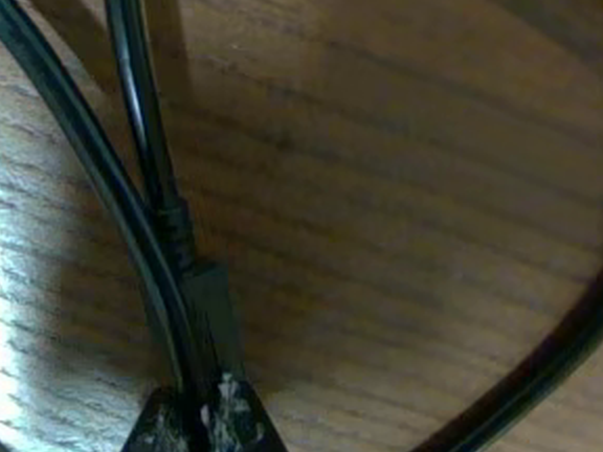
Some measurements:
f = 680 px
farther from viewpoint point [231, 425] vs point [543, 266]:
Point [543, 266].
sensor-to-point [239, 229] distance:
0.098 m.
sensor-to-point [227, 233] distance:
0.098 m.
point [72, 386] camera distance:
0.098 m.
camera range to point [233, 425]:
0.085 m.
